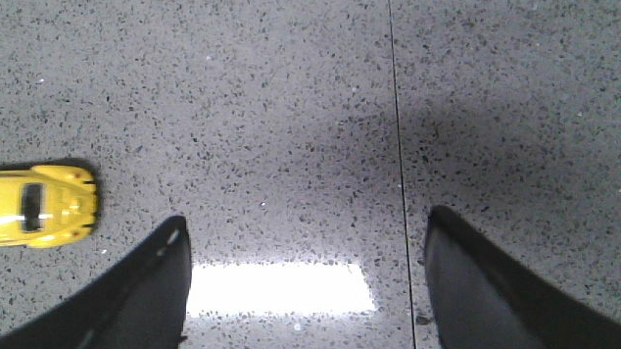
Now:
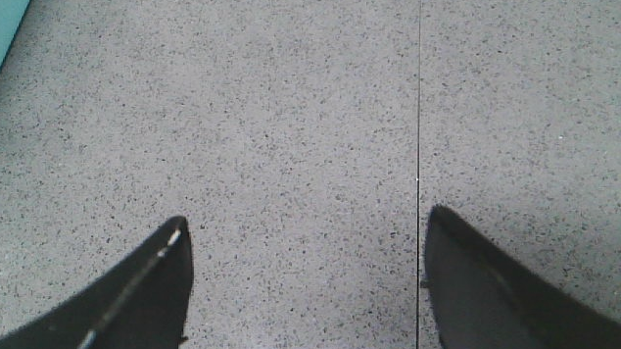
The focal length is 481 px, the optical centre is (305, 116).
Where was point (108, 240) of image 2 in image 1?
[10, 304]
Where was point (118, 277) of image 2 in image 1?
on the gripper
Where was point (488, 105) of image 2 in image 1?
[486, 74]
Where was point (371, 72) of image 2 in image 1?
[326, 35]
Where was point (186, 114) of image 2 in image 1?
[77, 117]
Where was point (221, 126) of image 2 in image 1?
[130, 132]
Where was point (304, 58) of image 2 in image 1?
[229, 19]
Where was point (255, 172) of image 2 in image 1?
[188, 194]
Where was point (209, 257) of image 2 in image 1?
hidden
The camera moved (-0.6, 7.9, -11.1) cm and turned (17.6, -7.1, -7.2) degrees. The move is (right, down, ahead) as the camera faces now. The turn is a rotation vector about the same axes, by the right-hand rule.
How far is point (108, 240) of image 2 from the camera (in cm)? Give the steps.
In image 1: (10, 304)
Lens distortion: small
With the camera's turn undone = (10, 304) rotated by (-17.6, 7.1, 7.2) degrees = (13, 438)
Shift in y = 438 - 240 = 198 px
Pixels from centre = 438 - 116 = 322 px
Depth = (focal length × move down - pixels from centre × move ahead) / shift = (481 × 7.9 - 322 × (-11.1)) / 198 = (3799.9 - (-3574.2)) / 198 = 7374.1 / 198 = 37.2 cm
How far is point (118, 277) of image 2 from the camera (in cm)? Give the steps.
In image 1: it moves with the camera, so can't triangulate
Estimated depth ≈ 8.5 cm
